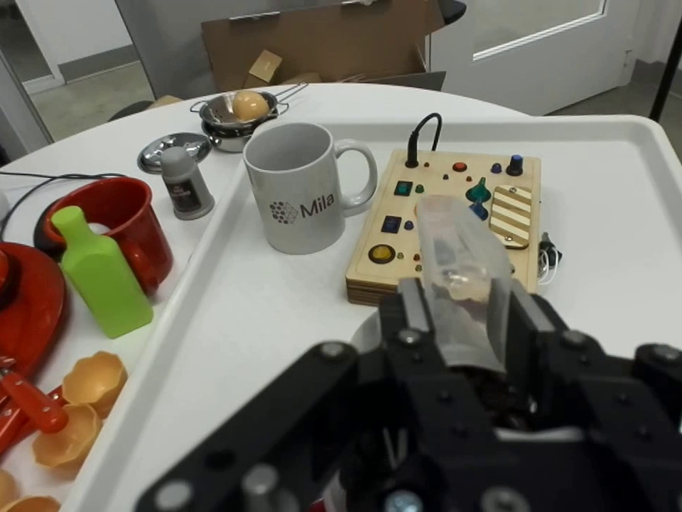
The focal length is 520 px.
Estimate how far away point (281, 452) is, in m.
0.093
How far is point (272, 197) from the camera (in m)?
0.458
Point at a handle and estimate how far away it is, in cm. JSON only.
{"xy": [352, 201], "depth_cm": 53.0}
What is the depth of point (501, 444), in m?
0.086
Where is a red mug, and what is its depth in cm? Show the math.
Location: (113, 200)
Edge pixels: (68, 194), (172, 253)
Apparent span = sqrt((172 - 68)^2 + (253 - 194)^2) = 120 px
Actual span: about 10.6 cm
Depth = focal length * actual span / apparent span = 520 * 10.6 / 120 = 45.9 cm
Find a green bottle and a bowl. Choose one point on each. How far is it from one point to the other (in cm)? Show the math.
Green bottle: pixel (94, 264), depth: about 40.3 cm
Bowl: pixel (94, 381), depth: about 38.7 cm
Offset across the image: about 8.7 cm
Depth offset = 40.3 - 38.7 = 1.6 cm
Straight-line distance = sqrt(offset across the image^2 + depth offset^2) = sqrt(8.7^2 + 1.6^2) = 8.8 cm
